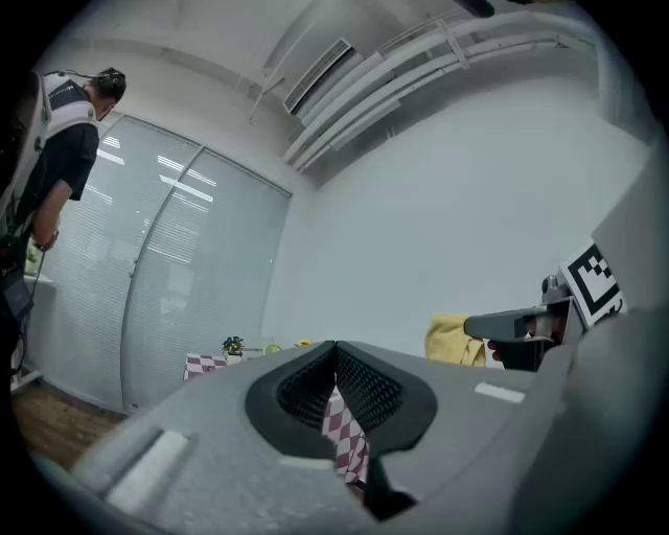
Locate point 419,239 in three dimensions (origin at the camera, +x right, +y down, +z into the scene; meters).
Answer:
(0.461, -0.141, 0.781)

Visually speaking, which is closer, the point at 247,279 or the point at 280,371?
the point at 280,371

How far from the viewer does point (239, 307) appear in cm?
117.3

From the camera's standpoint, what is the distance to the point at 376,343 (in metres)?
0.771

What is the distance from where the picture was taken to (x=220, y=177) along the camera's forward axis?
1.178 meters

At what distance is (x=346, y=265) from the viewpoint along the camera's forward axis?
112.3 centimetres

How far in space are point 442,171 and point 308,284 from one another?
130.8cm

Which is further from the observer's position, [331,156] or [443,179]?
[331,156]

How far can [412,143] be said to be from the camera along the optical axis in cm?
101.0

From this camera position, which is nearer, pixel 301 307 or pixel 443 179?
pixel 443 179

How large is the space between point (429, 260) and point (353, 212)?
2.474 feet

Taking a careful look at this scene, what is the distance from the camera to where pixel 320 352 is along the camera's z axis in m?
0.090

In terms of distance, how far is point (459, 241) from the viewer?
24.47 inches

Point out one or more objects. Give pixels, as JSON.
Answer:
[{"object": "checkered cover", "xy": [347, 437]}]

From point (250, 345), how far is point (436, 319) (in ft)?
4.485

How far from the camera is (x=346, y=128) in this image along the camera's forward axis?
4.165 feet

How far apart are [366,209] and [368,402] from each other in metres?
1.230

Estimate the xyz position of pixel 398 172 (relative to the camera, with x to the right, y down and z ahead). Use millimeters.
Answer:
(484, -696, 1029)
